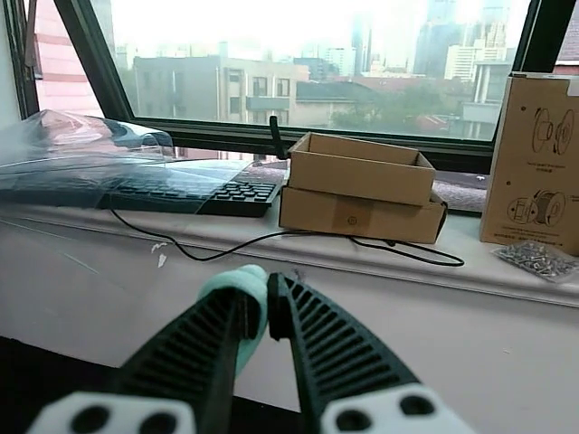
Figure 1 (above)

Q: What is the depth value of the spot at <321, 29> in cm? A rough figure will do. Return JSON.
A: {"value_cm": 71}
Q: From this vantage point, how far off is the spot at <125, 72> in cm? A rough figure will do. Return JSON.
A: {"value_cm": 83}
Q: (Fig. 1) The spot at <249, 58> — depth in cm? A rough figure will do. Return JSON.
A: {"value_cm": 76}
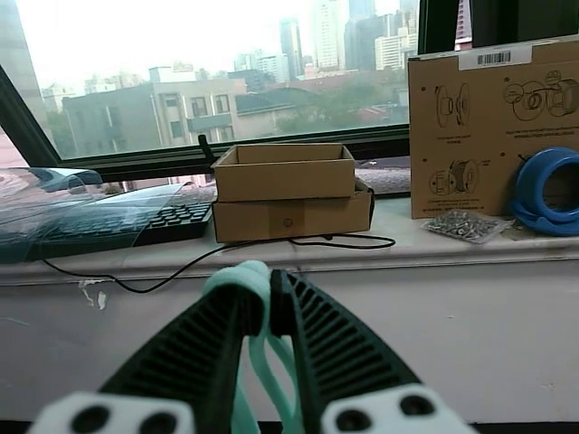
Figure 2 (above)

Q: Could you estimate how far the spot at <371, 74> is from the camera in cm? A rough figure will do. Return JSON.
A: {"value_cm": 85}
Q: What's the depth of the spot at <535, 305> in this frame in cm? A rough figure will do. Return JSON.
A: {"value_cm": 45}
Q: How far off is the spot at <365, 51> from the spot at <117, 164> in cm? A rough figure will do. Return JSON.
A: {"value_cm": 58}
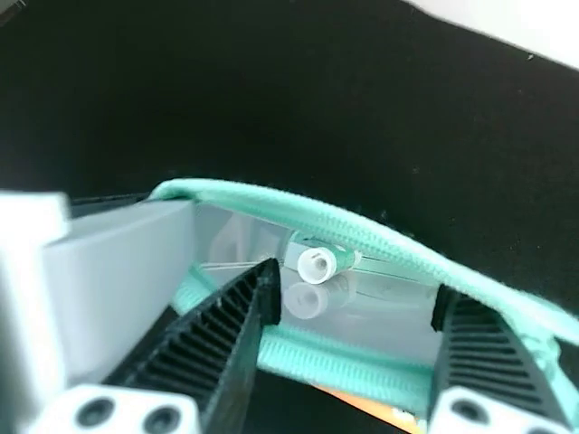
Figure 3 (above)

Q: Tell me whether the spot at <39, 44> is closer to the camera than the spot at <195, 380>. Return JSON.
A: {"value": false}
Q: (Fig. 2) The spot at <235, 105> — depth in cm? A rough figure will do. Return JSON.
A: {"value_cm": 90}
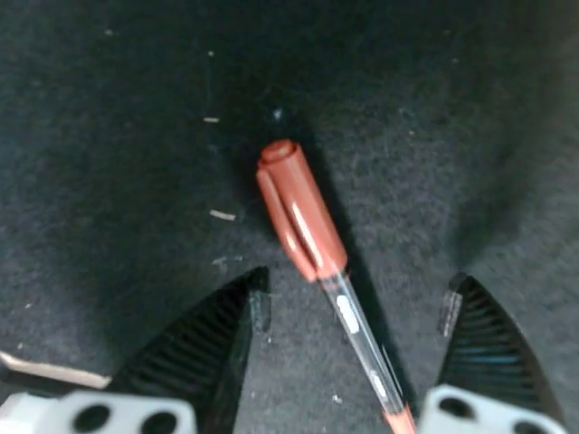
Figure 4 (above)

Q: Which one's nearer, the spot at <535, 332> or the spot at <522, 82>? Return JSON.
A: {"value": "spot at <522, 82>"}
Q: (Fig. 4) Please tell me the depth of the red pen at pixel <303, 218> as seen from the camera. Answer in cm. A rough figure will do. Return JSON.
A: {"value_cm": 12}
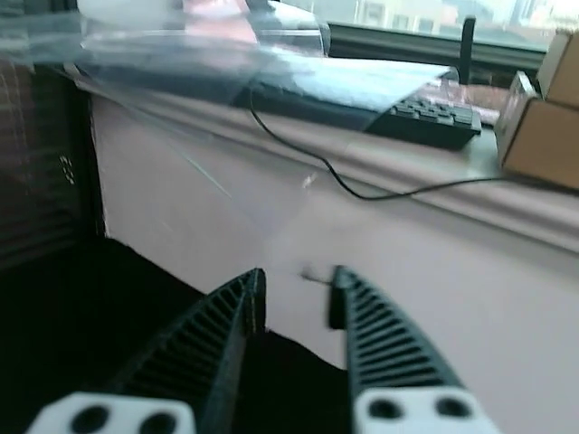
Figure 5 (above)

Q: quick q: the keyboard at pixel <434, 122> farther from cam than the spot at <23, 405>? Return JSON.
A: {"value": false}
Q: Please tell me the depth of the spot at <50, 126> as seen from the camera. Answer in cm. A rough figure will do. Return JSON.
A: {"value_cm": 63}
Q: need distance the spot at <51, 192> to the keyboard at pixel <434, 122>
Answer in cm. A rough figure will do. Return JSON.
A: {"value_cm": 61}
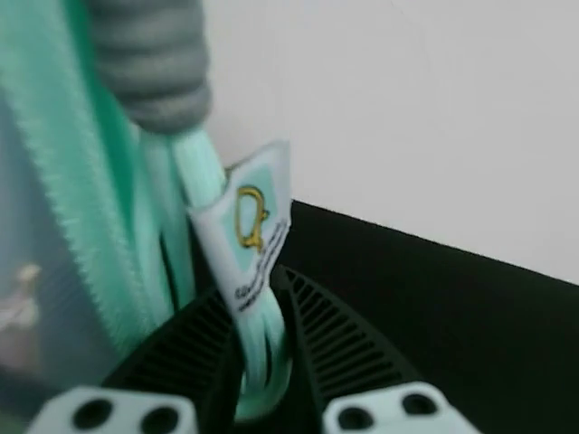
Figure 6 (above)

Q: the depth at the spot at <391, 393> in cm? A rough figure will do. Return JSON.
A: {"value_cm": 8}
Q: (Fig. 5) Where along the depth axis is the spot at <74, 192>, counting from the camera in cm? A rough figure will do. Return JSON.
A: {"value_cm": 70}
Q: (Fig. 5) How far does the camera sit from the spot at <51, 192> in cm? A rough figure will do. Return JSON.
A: {"value_cm": 67}
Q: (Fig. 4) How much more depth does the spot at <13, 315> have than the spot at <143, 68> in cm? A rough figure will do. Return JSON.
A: {"value_cm": 5}
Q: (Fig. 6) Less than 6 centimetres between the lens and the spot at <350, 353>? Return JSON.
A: {"value": false}
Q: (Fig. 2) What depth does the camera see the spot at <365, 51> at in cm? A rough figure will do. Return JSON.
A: {"value_cm": 83}
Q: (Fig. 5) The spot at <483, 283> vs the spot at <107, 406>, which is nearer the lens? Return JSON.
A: {"value": "spot at <107, 406>"}
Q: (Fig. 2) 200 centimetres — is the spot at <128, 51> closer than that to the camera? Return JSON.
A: {"value": true}
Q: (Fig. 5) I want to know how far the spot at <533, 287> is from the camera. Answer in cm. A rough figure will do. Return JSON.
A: {"value_cm": 31}
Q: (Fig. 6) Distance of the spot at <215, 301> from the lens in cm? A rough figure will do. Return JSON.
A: {"value_cm": 11}
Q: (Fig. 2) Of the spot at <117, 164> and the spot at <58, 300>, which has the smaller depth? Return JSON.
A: {"value": "spot at <58, 300>"}
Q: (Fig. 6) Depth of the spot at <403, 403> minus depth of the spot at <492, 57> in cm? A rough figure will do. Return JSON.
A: {"value_cm": -17}
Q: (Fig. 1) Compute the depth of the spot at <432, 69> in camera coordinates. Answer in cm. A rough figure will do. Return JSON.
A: {"value_cm": 69}
